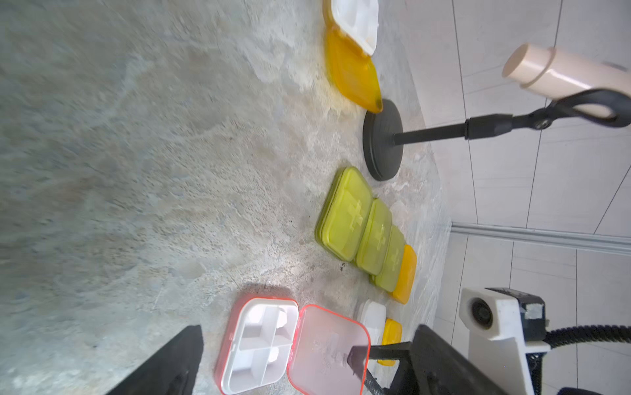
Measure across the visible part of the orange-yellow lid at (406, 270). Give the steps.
Real size ≈ 9.3 cm
Opposite edges: (398, 301), (413, 249)
Apparent size = √((413 - 398)² + (301 - 249)²) = 54 px
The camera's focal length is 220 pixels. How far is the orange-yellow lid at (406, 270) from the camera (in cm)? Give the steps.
Distance from the camera = focal length · real size / apparent size = 220 · 9.3 / 54 = 37.9 cm
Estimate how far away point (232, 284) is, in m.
0.171
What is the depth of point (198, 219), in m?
0.149
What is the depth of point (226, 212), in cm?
16.3
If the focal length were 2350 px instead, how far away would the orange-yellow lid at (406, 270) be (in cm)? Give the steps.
Distance from the camera = focal length · real size / apparent size = 2350 · 9.3 / 54 = 404.7 cm
